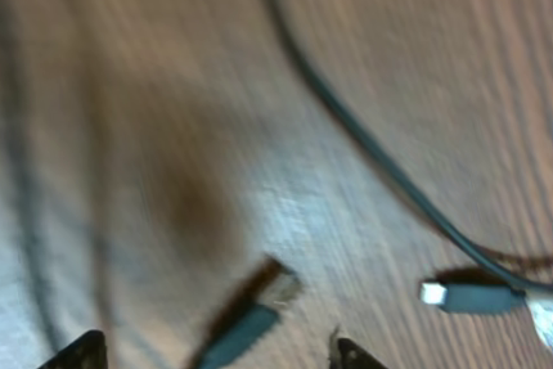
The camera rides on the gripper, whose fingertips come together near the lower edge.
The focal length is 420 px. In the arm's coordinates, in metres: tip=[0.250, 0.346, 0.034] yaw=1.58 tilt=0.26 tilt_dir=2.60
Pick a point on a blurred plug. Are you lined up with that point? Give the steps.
Blurred plug: pixel (242, 329)
Going straight down, the gripper lands at: (203, 279)
Offset right in the image ≈ 0.012 m
Offset up in the image ≈ -0.016 m
Image right, in the arm's axes = (cos(yaw), sin(yaw)) = (cos(1.58), sin(1.58)) = (-0.009, 1.000)
Image up, in the arm's axes = (-sin(yaw), cos(yaw)) = (-1.000, -0.009)
Move = offset right × image right + offset up × image up = 0.012 × (-0.009, 1.000) + (-0.016) × (-1.000, -0.009) = (0.016, 0.012) m
Target = tip + move = (0.250, 0.346) + (0.016, 0.012) = (0.266, 0.358) m
Distance to move = √(0.016² + 0.012²) = 0.02000 m
Lined up (within 0.02 m)? 0.02000 ≥ 0.02, so no
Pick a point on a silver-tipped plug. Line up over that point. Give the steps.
Silver-tipped plug: pixel (480, 296)
Going straight down, the gripper lands at: (203, 279)
Offset right in the image ≈ 0.098 m
Offset up in the image ≈ -0.010 m
Image right, in the arm's axes = (cos(yaw), sin(yaw)) = (cos(1.58), sin(1.58)) = (-0.009, 1.000)
Image up, in the arm's axes = (-sin(yaw), cos(yaw)) = (-1.000, -0.009)
Move = offset right × image right + offset up × image up = 0.098 × (-0.009, 1.000) + (-0.010) × (-1.000, -0.009) = (0.009, 0.098) m
Target = tip + move = (0.250, 0.346) + (0.009, 0.098) = (0.259, 0.444) m
Distance to move = √(0.009² + 0.098²) = 0.098 m
Lined up already (within 0.02 m)? 0.098 ≥ 0.02, so no
